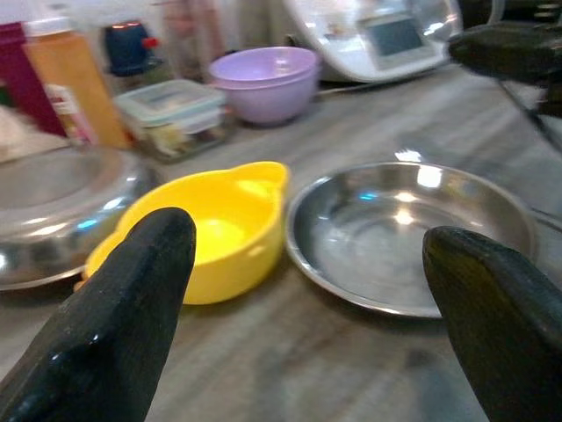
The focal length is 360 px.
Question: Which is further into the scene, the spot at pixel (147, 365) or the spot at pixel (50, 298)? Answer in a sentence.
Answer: It would be the spot at pixel (50, 298).

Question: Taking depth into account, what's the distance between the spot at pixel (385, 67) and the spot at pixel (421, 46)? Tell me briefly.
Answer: 3.0 inches

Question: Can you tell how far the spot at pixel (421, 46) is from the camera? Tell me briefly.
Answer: Roughly 21.1 inches.

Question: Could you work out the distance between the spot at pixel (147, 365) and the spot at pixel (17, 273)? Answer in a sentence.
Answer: The distance is about 8.7 inches.

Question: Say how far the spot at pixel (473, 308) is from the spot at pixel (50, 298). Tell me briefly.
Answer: Somewhere around 10.6 inches.

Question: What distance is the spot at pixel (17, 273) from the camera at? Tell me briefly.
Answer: 9.1 inches from the camera.

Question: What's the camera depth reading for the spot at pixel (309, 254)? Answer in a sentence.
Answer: The camera is 9.3 inches from the spot at pixel (309, 254).

